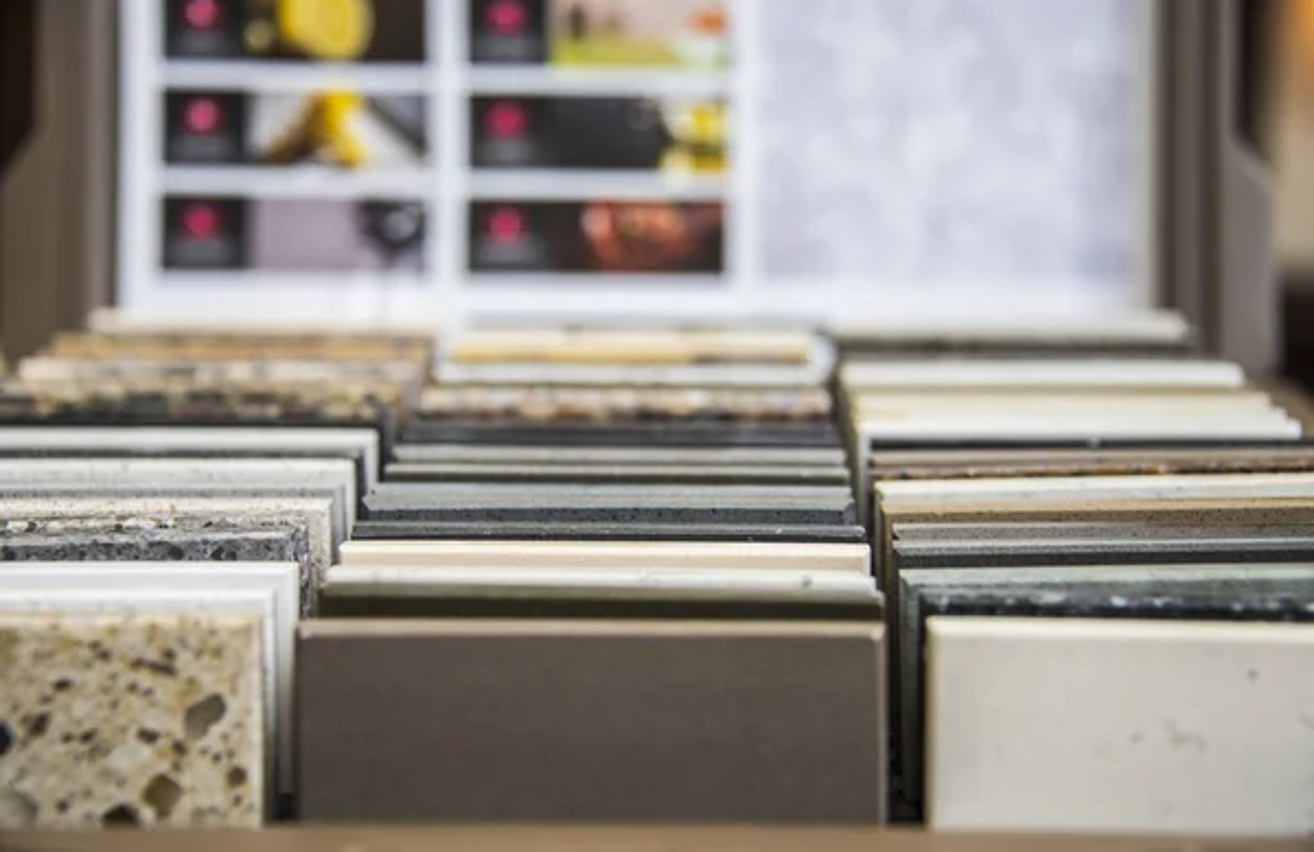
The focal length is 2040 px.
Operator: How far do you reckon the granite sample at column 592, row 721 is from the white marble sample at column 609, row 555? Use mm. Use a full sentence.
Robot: Measured in 3D, the distance from the granite sample at column 592, row 721 to the white marble sample at column 609, row 555 is 38 millimetres.
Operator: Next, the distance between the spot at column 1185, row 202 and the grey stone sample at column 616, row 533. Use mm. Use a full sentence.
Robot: The segment joining the spot at column 1185, row 202 and the grey stone sample at column 616, row 533 has a length of 252 millimetres.
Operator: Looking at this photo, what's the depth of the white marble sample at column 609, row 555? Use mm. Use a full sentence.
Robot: In this image, the depth of the white marble sample at column 609, row 555 is roughly 384 millimetres.
